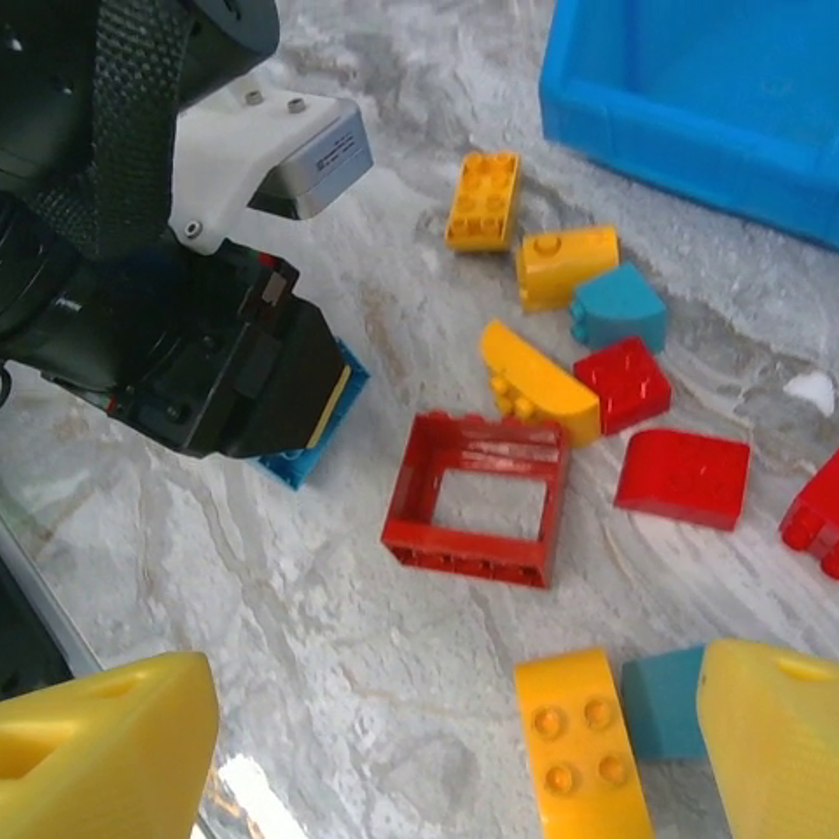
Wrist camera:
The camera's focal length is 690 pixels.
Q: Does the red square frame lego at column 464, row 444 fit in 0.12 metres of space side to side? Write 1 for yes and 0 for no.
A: 1
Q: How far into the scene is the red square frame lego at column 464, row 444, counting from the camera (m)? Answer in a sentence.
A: The range from the camera to the red square frame lego at column 464, row 444 is 0.30 metres.
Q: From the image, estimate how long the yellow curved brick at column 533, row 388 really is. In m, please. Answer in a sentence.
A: The maximum extent of the yellow curved brick at column 533, row 388 is roughly 0.06 metres.
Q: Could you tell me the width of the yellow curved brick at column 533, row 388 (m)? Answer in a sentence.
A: For the yellow curved brick at column 533, row 388, the width is 0.03 metres.
